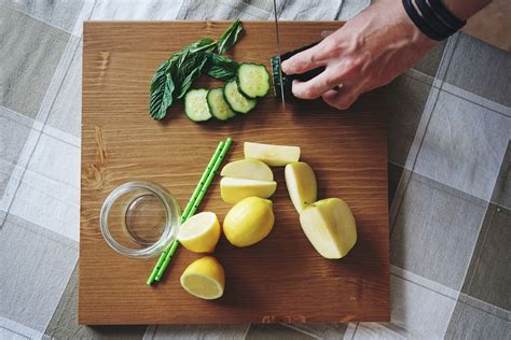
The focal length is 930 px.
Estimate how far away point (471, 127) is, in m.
1.209
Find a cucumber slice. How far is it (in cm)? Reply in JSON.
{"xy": [253, 80], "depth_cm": 114.2}
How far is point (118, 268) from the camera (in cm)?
114.5
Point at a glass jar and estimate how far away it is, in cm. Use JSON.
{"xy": [139, 218], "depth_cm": 114.9}
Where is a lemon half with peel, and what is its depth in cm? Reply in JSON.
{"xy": [204, 279], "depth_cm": 111.2}
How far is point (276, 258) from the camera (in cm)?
114.7
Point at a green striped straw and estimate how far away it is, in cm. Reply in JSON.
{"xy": [187, 210], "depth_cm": 114.4}
